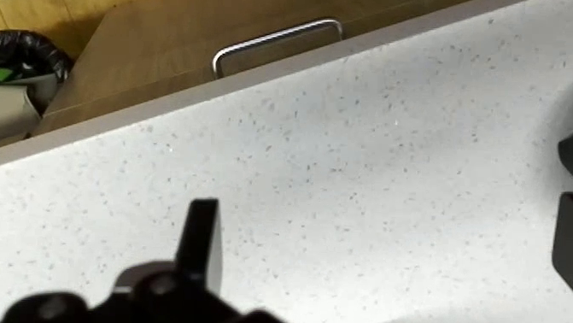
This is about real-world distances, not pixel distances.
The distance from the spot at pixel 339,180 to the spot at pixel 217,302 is 0.29 meters.
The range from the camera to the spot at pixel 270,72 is 0.37 meters.
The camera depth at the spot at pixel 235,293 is 0.42 meters.
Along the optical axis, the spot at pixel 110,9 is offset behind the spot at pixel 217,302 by 1.01 meters.
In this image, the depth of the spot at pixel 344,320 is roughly 0.44 meters.
